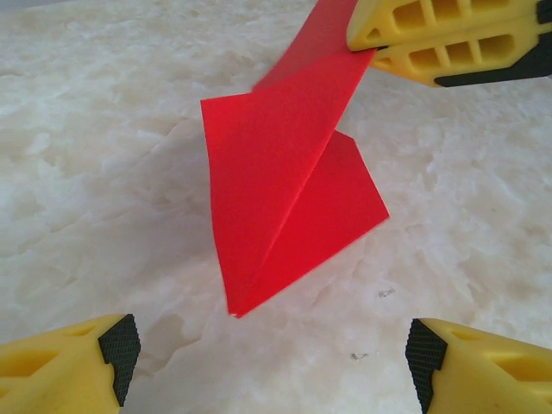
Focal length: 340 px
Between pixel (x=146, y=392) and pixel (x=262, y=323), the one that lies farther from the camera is pixel (x=262, y=323).
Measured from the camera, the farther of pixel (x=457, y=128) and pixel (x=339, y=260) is pixel (x=457, y=128).
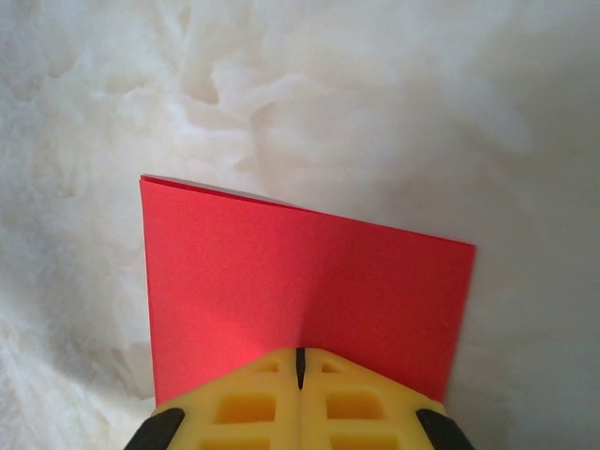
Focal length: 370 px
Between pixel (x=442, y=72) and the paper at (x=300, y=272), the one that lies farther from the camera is the paper at (x=300, y=272).
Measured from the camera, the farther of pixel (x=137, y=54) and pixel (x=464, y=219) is pixel (x=137, y=54).
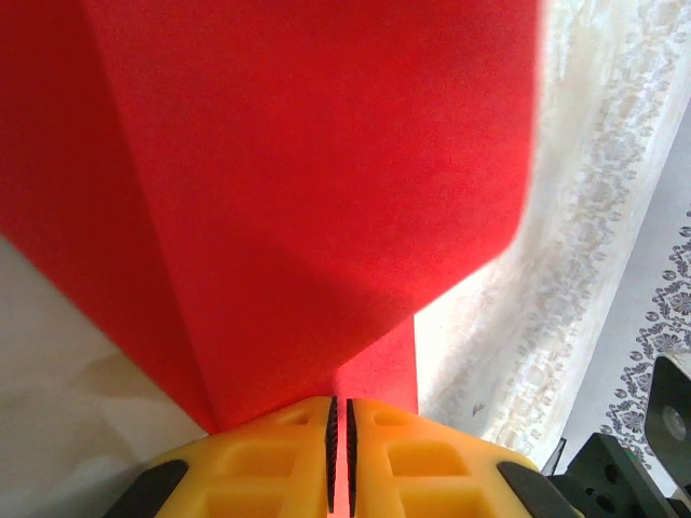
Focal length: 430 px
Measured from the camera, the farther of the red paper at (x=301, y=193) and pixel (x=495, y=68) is pixel (x=495, y=68).
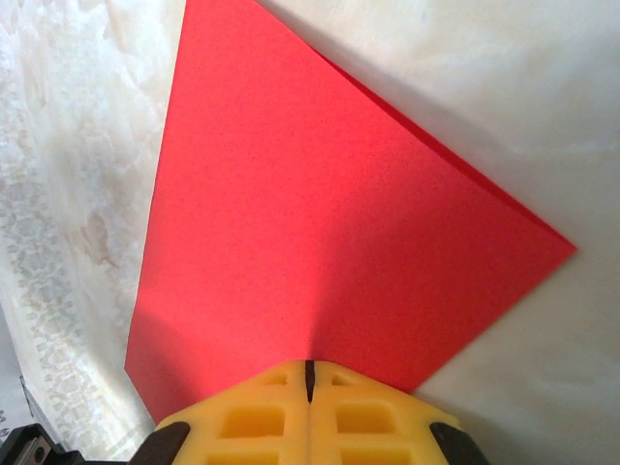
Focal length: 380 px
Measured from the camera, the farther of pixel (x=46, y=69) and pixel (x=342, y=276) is pixel (x=46, y=69).
